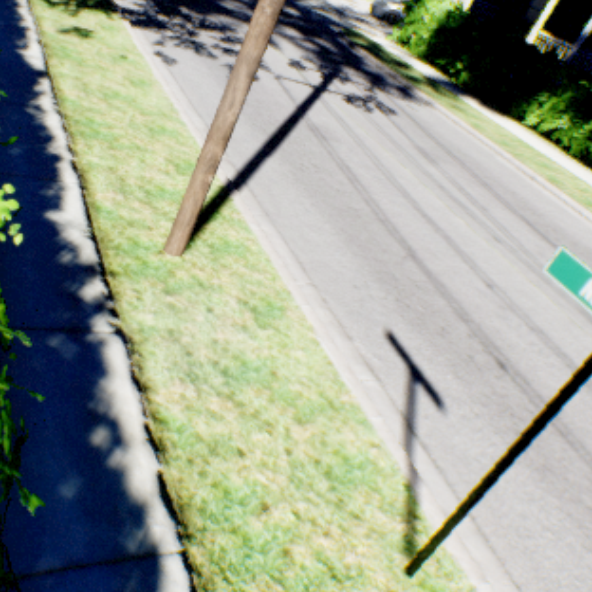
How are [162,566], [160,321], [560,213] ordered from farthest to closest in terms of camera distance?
[560,213] > [160,321] > [162,566]

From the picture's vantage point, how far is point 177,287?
18.4 ft

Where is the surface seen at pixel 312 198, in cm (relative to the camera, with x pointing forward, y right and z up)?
(870, 20, 144)

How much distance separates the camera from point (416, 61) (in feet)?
69.9

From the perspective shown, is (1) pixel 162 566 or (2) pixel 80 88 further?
(2) pixel 80 88

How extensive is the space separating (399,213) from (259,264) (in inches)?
147

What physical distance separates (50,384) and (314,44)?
52.1ft

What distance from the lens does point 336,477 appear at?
4.77m

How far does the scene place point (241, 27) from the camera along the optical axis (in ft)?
51.8

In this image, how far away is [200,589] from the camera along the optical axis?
12.0 feet

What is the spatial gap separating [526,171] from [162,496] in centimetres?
1286

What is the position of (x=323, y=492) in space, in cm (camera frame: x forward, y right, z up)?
(460, 15, -132)

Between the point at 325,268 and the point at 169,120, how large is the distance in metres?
3.37

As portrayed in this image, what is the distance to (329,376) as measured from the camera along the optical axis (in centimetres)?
561

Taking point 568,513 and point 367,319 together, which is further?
point 367,319

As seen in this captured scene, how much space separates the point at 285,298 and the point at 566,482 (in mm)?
2906

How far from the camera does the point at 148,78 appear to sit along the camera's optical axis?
9564mm

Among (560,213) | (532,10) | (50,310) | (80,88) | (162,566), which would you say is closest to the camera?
(162,566)

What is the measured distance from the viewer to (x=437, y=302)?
25.5 ft

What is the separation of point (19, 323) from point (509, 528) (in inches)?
161

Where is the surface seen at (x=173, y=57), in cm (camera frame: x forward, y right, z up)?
(1136, -244, 478)

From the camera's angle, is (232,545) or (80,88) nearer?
(232,545)

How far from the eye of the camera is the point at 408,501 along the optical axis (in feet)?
16.1
